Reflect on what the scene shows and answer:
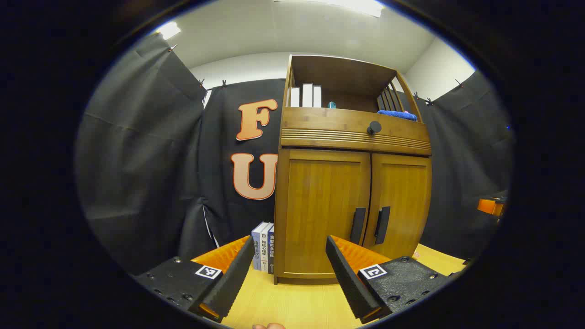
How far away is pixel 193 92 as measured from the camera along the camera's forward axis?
2.589 ft

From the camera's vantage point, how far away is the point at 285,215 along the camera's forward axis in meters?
0.402

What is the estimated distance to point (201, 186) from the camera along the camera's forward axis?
0.886 m

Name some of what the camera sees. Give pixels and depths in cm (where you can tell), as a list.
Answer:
- wooden shoe cabinet [352, 137]: 40.4 cm
- round knob [374, 127]: 36.5 cm
- blue cloth [396, 114]: 43.2 cm
- table [292, 301]

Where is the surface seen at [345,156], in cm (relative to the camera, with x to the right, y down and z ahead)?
(15.3, -3.1, 40.3)

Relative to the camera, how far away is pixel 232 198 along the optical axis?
0.925 metres

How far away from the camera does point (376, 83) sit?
0.658 meters

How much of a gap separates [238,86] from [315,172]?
112.8 cm

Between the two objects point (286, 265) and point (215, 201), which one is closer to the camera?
point (286, 265)

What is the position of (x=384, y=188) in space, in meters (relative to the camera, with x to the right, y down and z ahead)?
(0.285, 0.081, 0.386)

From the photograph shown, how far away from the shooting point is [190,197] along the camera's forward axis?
0.783 metres

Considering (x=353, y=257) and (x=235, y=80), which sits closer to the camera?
(x=353, y=257)

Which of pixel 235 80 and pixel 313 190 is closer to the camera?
pixel 313 190

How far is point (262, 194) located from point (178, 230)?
0.635 metres

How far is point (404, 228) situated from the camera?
0.359 m

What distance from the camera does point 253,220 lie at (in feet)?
2.989

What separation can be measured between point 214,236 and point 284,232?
805 millimetres

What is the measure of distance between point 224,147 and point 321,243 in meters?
0.897
